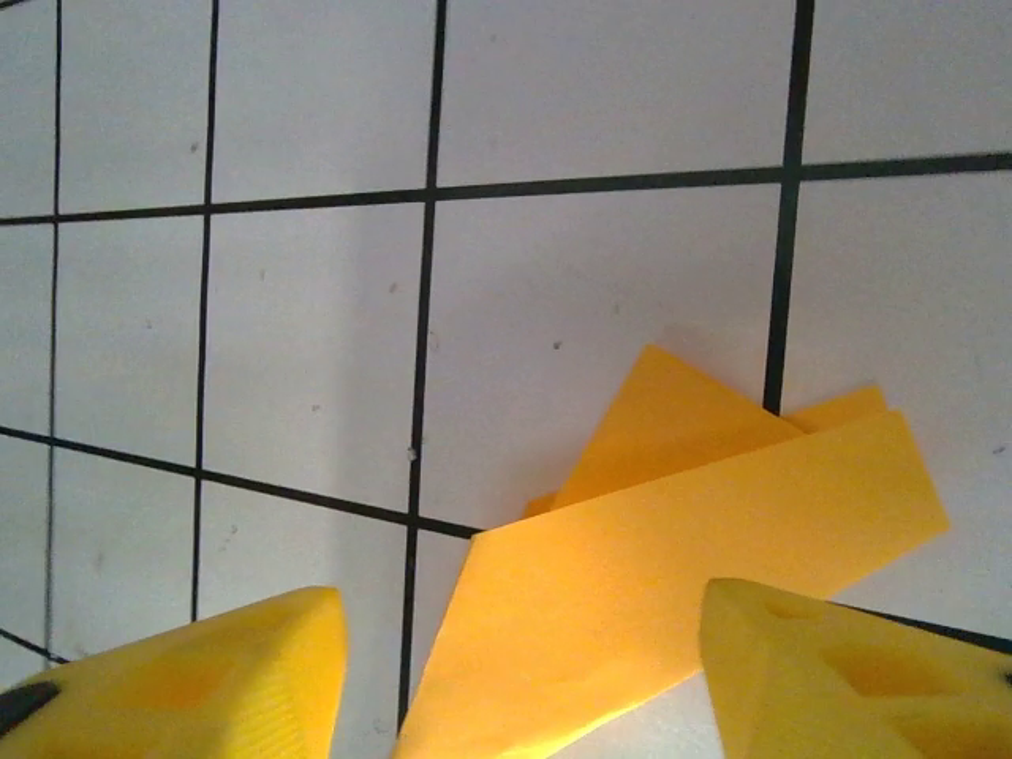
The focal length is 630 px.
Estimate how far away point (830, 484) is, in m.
0.140
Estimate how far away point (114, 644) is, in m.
0.266
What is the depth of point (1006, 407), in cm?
12.7
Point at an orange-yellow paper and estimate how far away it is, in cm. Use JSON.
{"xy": [554, 644], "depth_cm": 15.7}
